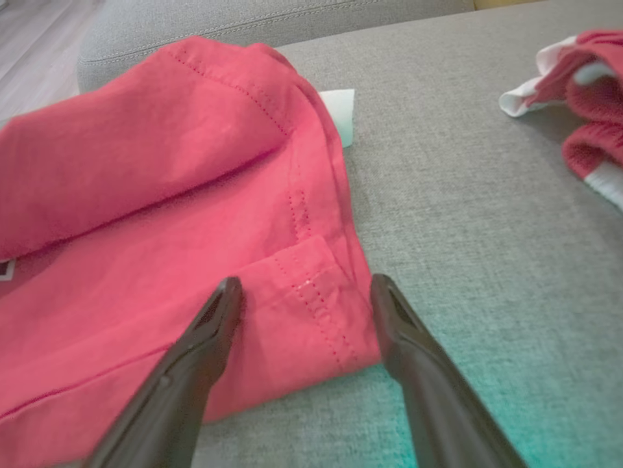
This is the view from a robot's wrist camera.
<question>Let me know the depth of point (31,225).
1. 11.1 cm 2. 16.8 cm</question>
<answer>1</answer>
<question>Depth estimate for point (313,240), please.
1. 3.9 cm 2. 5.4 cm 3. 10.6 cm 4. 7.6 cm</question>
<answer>3</answer>
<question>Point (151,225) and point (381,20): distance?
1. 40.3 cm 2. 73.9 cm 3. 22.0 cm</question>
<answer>1</answer>
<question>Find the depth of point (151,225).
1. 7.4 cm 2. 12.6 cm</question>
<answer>2</answer>
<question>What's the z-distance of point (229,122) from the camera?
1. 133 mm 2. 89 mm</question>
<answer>1</answer>
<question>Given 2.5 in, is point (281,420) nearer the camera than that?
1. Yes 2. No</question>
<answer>2</answer>
